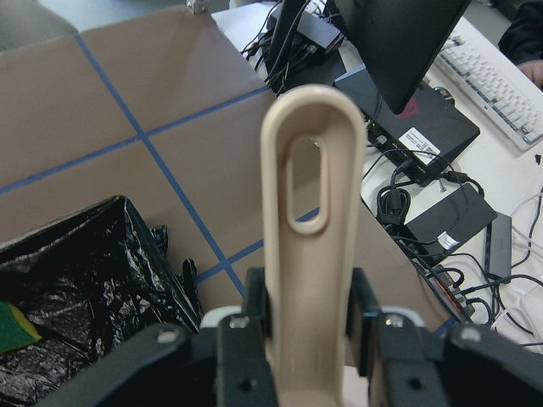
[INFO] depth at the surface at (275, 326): 5.6in.
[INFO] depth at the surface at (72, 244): 17.1in.
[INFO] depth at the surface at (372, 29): 25.6in.
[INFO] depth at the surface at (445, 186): 29.8in.
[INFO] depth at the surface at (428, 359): 3.5in.
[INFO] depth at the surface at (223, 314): 4.7in.
